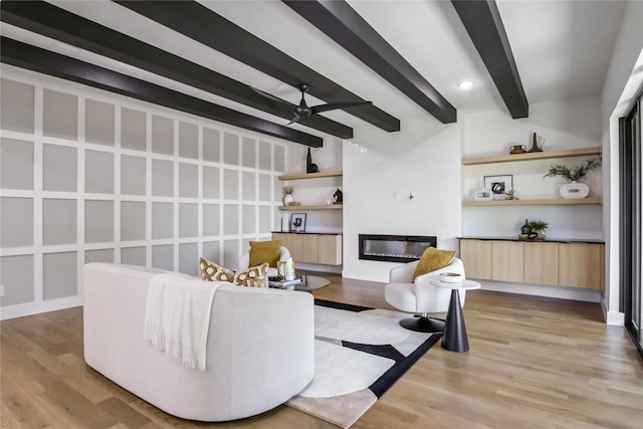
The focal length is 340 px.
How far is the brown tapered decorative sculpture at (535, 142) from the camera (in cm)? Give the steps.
Endpoints: (535, 132), (535, 152)
Actual size ≈ 30.4 cm
Size in pixels = 152 − 132 = 20 px
Distance = focal length × actual size / size in pixels = 340 × 30.4 / 20 = 516.8 cm
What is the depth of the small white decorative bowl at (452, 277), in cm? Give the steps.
Endpoints: (439, 277), (462, 278)
Actual size ≈ 21.5 cm
Size in pixels = √((462 − 439)² + (278 − 277)²) = 23 px
Distance = focal length × actual size / size in pixels = 340 × 21.5 / 23 = 317.8 cm
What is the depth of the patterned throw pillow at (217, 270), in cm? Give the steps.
Endpoints: (199, 266), (233, 280)
Actual size ≈ 27.7 cm
Size in pixels = √((233 − 199)² + (280 − 266)²) = 37 px
Distance = focal length × actual size / size in pixels = 340 × 27.7 / 37 = 254.5 cm
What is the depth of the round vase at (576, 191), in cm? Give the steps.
Endpoints: (558, 190), (589, 190)
Actual size ≈ 41.7 cm
Size in pixels = 589 − 558 = 31 px
Distance = focal length × actual size / size in pixels = 340 × 41.7 / 31 = 457.4 cm
